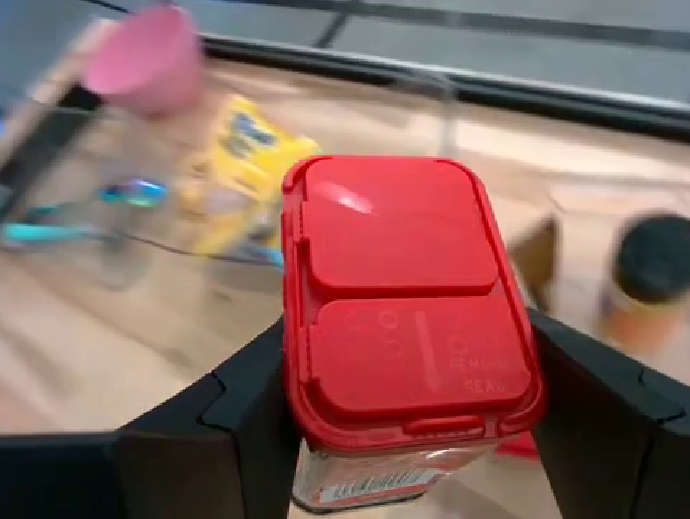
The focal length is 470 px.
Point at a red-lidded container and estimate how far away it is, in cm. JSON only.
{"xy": [413, 366], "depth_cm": 7.8}
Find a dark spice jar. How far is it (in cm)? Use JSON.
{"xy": [660, 266], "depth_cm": 22.9}
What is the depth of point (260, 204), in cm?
35.2
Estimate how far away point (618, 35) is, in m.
1.599
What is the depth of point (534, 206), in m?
0.394
